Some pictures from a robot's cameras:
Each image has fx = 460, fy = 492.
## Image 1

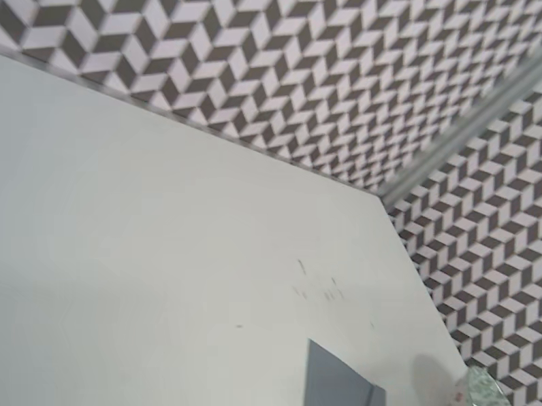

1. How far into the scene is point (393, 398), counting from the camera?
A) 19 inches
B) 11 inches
A
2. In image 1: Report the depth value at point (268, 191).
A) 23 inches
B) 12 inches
A
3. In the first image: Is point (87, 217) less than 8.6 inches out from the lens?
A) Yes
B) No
B
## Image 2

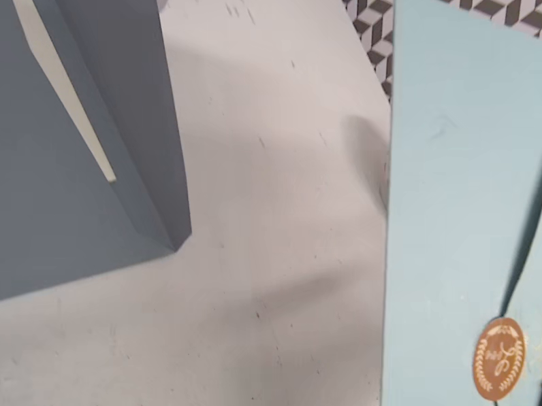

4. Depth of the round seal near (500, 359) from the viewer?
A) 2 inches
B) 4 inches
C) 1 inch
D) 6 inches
D
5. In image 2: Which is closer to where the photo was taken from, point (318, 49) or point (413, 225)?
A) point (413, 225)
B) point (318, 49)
A
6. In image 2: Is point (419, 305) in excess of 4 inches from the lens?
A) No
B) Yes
B
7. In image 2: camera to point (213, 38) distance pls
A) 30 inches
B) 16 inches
B
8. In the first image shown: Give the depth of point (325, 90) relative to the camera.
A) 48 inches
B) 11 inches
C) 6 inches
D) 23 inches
D
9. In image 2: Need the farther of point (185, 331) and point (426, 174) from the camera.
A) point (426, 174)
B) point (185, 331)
B
